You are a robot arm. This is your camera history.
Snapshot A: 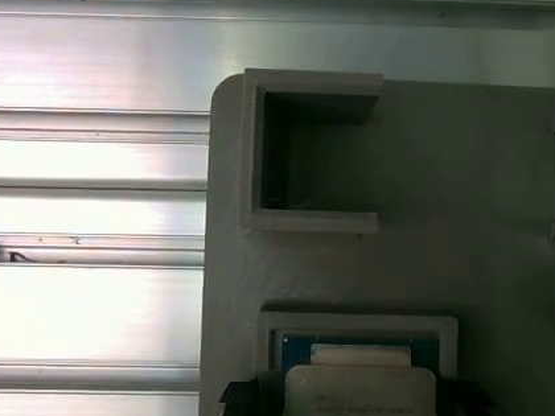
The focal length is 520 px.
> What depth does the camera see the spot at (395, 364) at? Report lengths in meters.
Around 0.148 m
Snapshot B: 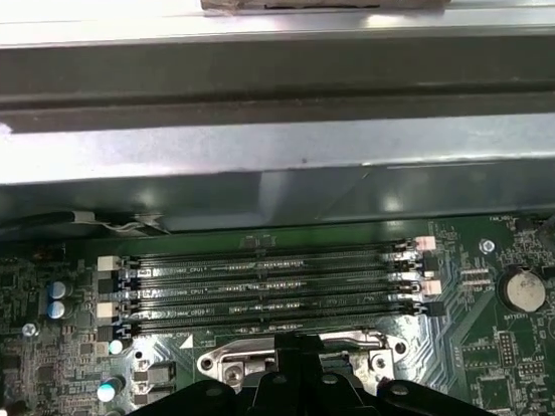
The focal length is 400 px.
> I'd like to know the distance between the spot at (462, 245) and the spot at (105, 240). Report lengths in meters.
Around 0.184 m
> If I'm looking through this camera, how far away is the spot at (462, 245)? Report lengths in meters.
Around 0.209 m
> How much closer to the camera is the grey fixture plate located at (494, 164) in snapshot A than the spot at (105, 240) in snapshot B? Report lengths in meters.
0.038 m
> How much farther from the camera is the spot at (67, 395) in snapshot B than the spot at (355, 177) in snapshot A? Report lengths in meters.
0.025 m
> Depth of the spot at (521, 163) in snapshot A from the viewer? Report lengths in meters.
Around 0.158 m
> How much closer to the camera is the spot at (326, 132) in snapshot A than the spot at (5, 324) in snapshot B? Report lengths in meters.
0.027 m
